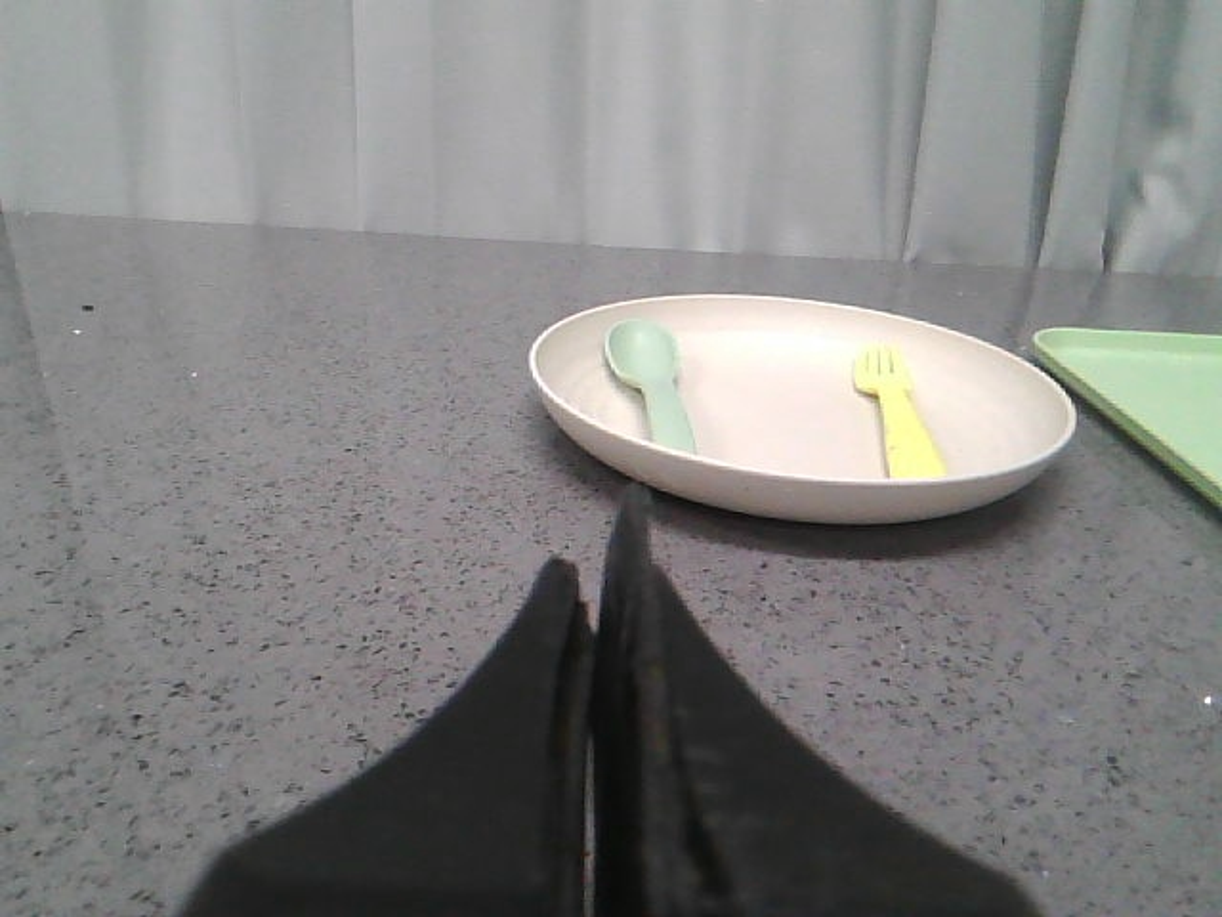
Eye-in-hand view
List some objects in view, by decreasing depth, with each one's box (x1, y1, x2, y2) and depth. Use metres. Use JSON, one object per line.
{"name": "green cutting board", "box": [1033, 329, 1222, 508], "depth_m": 0.486}
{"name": "yellow plastic fork", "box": [853, 344, 945, 478], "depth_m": 0.457}
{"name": "green plastic spoon", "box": [603, 319, 695, 453], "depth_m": 0.444}
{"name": "white oval plate", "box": [529, 294, 1075, 523], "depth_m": 0.415}

